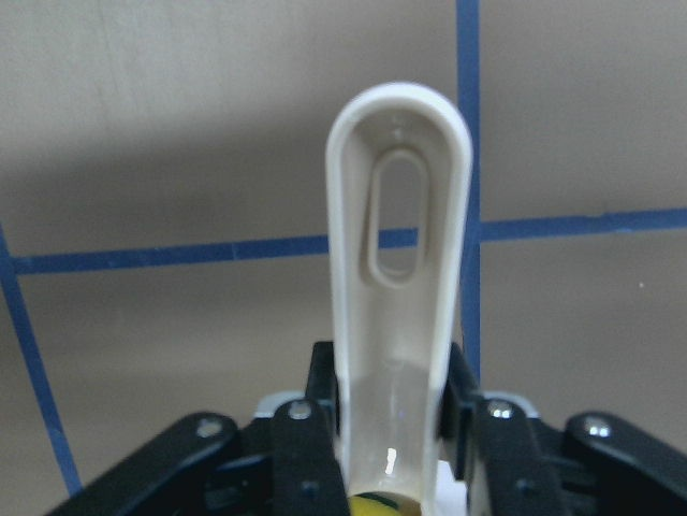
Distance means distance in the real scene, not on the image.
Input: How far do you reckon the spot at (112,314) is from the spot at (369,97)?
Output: about 21 centimetres
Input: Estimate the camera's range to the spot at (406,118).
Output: about 14 centimetres
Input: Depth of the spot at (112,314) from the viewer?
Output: about 27 centimetres
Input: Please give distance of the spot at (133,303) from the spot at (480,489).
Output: about 23 centimetres
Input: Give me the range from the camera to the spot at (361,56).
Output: about 23 centimetres
